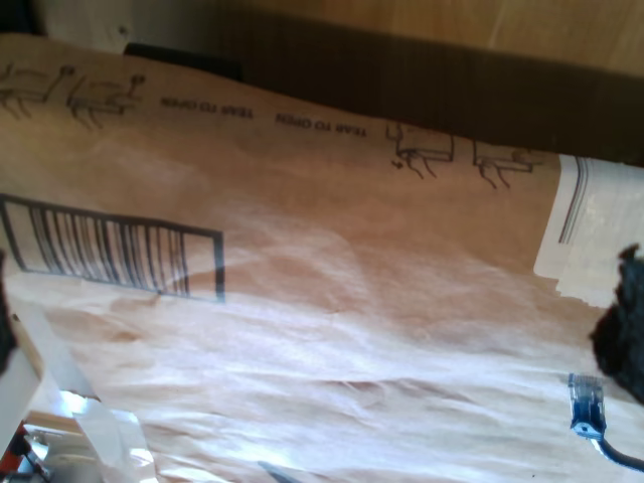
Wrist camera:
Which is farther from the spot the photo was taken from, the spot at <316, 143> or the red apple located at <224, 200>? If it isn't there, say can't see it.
can't see it
Compute the depth of the plug located at <585, 403> in camera coordinates. Use inches. If it isn't there, say can't see it.
9.6 inches.
